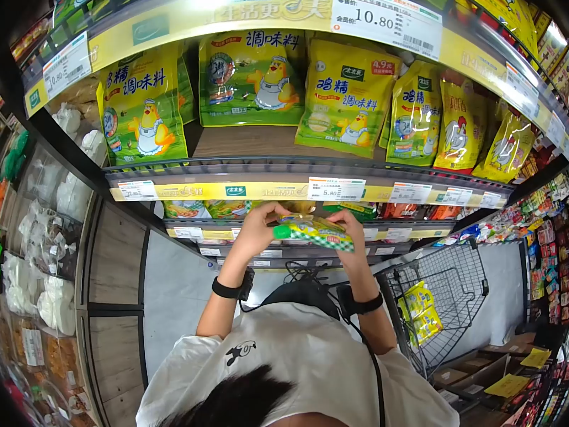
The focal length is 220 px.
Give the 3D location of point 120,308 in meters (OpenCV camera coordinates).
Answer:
(-1.038, 0.585, 0.989)

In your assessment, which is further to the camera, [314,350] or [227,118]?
[227,118]

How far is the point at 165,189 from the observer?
0.312 m

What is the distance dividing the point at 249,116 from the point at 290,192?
0.137m

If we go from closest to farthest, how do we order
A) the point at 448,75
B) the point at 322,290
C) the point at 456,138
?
the point at 448,75, the point at 456,138, the point at 322,290

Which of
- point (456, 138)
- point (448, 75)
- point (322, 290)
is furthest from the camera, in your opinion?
point (322, 290)

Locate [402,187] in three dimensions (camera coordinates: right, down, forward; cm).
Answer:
(19.1, -4.2, 31.6)

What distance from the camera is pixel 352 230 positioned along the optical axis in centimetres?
39.9

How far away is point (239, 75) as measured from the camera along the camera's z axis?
26.9 cm

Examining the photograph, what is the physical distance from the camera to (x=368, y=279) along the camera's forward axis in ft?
1.192

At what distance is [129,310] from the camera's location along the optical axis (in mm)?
1085

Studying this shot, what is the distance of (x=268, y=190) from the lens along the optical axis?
318 mm

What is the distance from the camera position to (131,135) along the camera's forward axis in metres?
0.260

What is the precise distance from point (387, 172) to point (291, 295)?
1.324 ft

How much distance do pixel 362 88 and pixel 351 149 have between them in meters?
0.099

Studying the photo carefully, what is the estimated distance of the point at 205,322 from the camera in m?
0.350

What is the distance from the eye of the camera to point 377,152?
32.2 centimetres

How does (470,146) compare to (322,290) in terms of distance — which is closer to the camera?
(470,146)

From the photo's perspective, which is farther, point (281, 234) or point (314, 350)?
point (281, 234)

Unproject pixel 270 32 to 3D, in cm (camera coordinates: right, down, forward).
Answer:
(-2.1, -24.4, 22.0)

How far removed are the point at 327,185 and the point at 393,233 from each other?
356 millimetres

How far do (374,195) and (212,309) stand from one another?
339mm

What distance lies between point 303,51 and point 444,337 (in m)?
1.150
